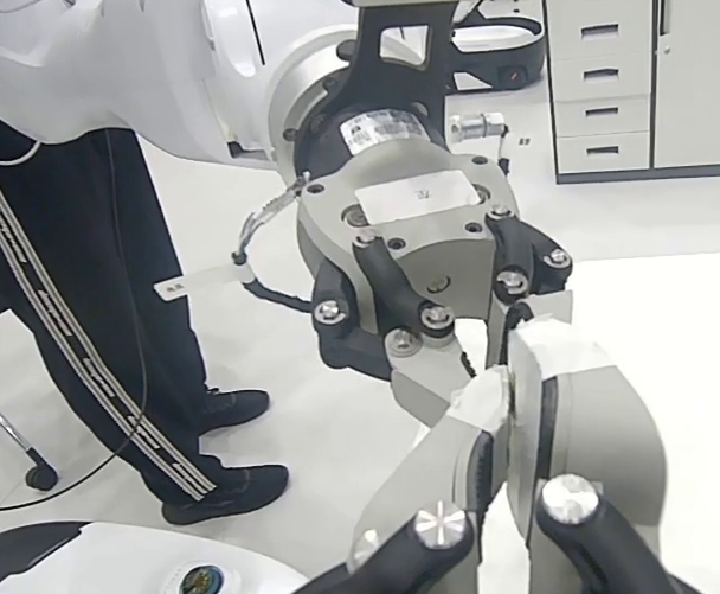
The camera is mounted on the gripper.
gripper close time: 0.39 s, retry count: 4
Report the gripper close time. 0.39 s
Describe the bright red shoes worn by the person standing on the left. The shoes aren't red; they are black.
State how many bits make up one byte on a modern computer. Eight
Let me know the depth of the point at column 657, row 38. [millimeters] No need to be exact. 1937 millimetres.
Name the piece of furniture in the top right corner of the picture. A cabinet with drawers
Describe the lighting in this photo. Bright, with overexposed white areas
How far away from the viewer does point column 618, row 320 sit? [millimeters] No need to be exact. 436 millimetres.
